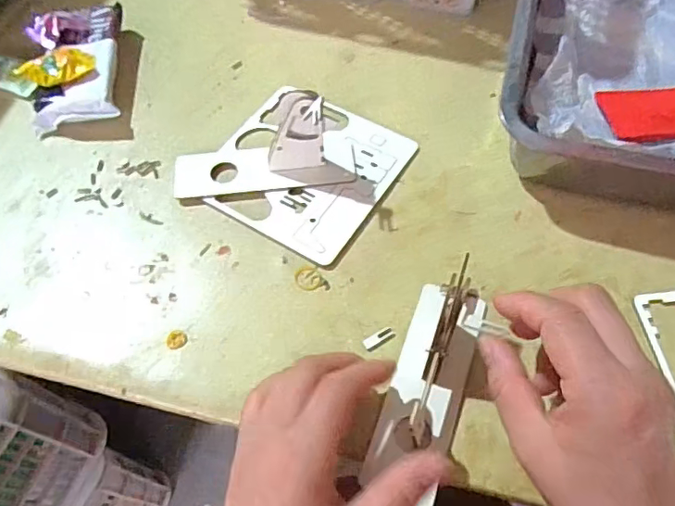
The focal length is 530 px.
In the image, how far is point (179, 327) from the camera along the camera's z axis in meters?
0.375

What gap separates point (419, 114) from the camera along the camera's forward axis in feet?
1.568

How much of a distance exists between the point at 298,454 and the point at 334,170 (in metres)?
0.245

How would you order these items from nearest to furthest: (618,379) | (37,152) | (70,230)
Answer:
1. (618,379)
2. (70,230)
3. (37,152)

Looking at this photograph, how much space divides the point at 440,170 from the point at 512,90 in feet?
0.277

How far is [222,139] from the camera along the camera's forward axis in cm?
46.6

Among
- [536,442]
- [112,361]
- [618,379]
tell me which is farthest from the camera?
[112,361]

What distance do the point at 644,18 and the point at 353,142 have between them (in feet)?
1.043

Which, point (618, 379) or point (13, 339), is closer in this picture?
point (618, 379)

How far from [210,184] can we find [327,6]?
25.7 cm

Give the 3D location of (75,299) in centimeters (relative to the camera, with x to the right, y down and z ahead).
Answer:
(-19.1, 3.4, 38.7)

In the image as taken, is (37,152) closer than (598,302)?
No

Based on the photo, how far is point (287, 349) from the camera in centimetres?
36.7

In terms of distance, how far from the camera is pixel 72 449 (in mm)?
680

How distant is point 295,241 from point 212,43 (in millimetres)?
262

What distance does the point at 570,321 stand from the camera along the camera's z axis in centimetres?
25.3

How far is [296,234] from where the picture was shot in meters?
0.412

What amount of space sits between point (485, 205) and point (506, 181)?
0.098 feet

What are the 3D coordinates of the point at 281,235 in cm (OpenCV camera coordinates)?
(-4.4, -1.3, 41.2)

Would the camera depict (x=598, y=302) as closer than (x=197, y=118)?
Yes

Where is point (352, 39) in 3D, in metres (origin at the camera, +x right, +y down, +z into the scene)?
(0.015, -0.213, 0.540)

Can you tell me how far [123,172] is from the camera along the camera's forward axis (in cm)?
45.5

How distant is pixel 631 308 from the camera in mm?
374
